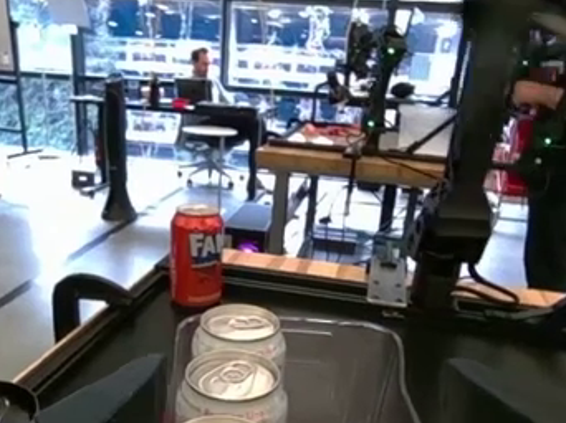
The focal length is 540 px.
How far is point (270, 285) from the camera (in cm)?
76.5
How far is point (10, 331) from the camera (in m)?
2.272
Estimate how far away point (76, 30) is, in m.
4.385
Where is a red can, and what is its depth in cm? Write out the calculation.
Location: (197, 218)
Edges: (171, 255), (220, 255)
Apparent span = 220 - 171 = 49 px
True span ≈ 6.2 cm
Distance from the camera = focal length * true span / apparent span = 540 * 6.2 / 49 = 68.3 cm
